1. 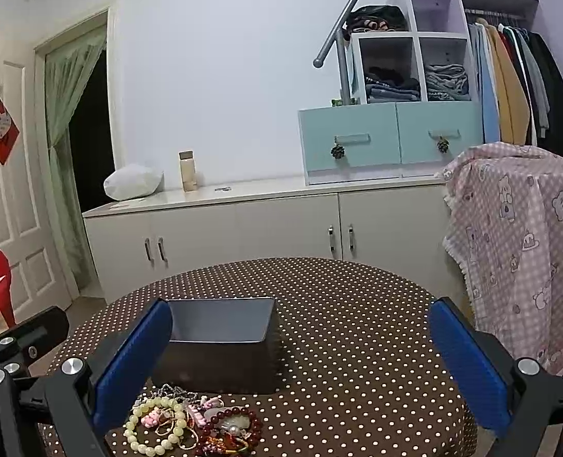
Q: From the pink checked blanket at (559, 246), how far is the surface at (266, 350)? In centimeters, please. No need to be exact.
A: 77 centimetres
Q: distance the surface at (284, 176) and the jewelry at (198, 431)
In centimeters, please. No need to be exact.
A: 139 centimetres
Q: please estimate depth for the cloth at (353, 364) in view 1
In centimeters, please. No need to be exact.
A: 32 centimetres
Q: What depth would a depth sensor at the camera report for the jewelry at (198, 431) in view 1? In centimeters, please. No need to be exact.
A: 24 centimetres
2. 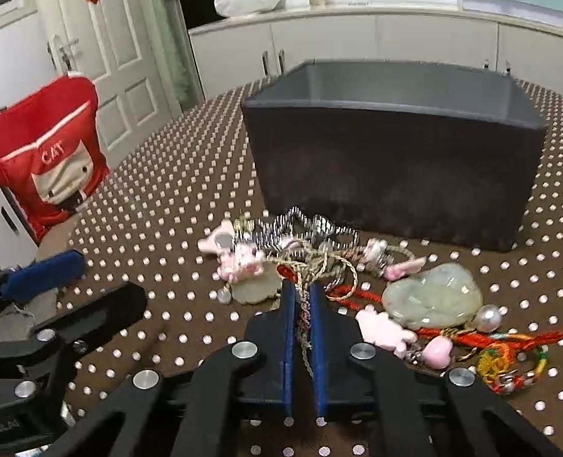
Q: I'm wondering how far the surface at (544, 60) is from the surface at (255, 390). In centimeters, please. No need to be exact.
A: 103 centimetres
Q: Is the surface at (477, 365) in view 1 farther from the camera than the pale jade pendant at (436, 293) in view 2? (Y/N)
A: N
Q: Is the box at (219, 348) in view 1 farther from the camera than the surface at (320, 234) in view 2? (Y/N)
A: Y
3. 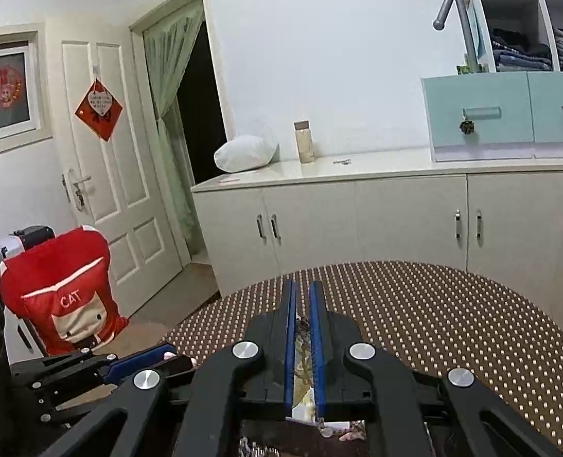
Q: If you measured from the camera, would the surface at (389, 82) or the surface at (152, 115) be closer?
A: the surface at (389, 82)
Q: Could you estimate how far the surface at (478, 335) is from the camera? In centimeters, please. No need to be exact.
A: 32 centimetres
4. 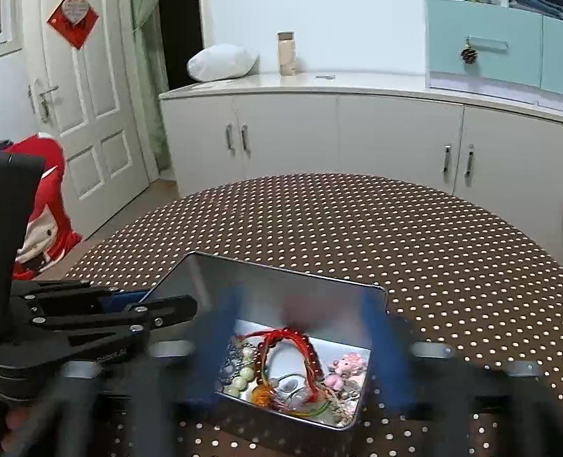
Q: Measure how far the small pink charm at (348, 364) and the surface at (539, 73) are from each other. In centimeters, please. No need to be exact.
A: 98 centimetres
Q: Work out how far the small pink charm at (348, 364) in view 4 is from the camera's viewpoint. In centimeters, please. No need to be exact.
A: 20 centimetres
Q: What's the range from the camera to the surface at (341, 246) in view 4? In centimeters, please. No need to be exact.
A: 33 centimetres
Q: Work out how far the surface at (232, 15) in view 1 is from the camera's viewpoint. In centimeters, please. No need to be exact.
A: 138 centimetres
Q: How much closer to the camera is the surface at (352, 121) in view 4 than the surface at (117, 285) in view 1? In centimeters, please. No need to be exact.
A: 44 centimetres
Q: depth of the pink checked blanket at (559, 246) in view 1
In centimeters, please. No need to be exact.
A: 58 centimetres
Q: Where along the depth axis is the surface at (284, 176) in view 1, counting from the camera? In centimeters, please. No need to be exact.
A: 156 centimetres
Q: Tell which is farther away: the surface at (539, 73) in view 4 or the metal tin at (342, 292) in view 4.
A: the surface at (539, 73) in view 4
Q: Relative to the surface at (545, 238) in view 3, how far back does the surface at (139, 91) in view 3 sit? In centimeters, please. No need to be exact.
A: 130 centimetres
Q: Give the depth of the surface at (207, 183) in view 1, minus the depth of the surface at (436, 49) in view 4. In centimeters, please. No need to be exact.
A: 89 centimetres
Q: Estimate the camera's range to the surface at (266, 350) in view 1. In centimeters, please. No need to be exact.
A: 28 centimetres
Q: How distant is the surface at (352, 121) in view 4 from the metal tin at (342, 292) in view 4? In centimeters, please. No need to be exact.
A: 81 centimetres
